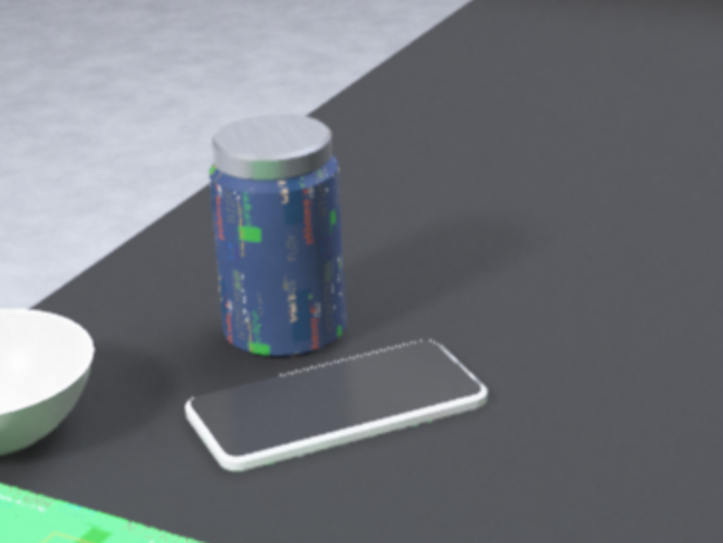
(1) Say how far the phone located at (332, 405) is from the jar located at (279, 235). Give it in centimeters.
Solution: About 10.0 centimeters apart.
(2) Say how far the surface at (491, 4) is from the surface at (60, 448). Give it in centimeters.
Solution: About 79.8 centimeters apart.
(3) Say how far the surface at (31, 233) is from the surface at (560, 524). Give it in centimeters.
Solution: About 211.0 centimeters apart.
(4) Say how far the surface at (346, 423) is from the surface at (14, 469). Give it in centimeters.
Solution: About 17.5 centimeters apart.
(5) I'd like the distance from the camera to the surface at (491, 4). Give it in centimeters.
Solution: I'd say 157.8 centimeters.
